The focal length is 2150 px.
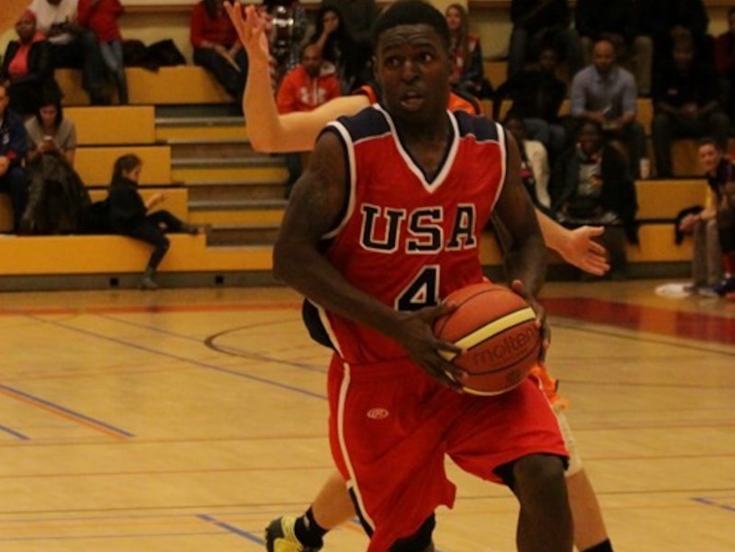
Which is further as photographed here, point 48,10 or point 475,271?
point 48,10

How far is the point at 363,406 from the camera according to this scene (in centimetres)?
521

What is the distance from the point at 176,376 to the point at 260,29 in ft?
22.9

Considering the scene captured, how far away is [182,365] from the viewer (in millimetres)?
13281

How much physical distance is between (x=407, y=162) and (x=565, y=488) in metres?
0.86

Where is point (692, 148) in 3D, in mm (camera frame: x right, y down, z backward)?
(3330, -1299, -22059)

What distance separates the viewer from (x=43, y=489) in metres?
8.63

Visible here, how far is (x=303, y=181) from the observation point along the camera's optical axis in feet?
16.8

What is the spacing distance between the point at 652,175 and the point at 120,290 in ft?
18.3

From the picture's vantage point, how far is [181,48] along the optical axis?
23553 mm

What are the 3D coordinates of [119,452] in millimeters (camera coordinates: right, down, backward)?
(-1112, 788, -9634)

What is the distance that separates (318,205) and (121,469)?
425 centimetres

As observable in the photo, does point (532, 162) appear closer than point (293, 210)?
No

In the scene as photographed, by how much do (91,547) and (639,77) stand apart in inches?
632

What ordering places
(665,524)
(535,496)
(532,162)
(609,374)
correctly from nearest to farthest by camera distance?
(535,496), (665,524), (609,374), (532,162)

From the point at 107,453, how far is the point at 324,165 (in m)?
4.75

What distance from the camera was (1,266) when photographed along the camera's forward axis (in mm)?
20005

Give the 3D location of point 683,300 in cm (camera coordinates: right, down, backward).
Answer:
(269, 21, -1831)

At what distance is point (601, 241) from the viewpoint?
2109cm

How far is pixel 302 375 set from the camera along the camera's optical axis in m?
12.8

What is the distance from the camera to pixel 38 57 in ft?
70.2

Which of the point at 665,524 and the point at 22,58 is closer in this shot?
the point at 665,524

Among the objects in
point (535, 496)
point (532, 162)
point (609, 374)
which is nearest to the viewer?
point (535, 496)
